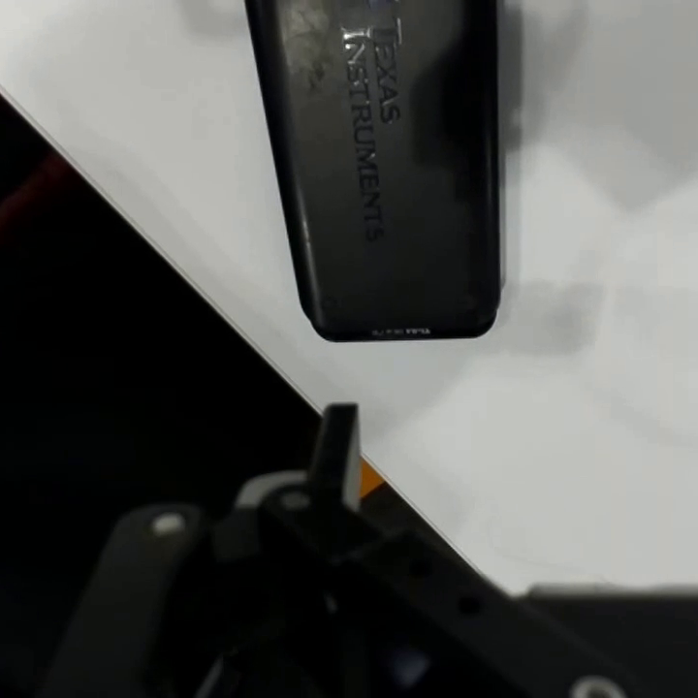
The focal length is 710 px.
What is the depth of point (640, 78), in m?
0.262
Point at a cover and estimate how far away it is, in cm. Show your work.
Pixel: (409, 204)
Endpoints: (276, 171), (500, 168)
Apparent size = √((500 − 276)² + (171 − 168)²) = 224 px
Real size ≈ 8.4 cm
Distance from the camera = focal length × real size / apparent size = 710 × 8.4 / 224 = 26.6 cm
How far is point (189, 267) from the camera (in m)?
0.313
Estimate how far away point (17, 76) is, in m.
0.271
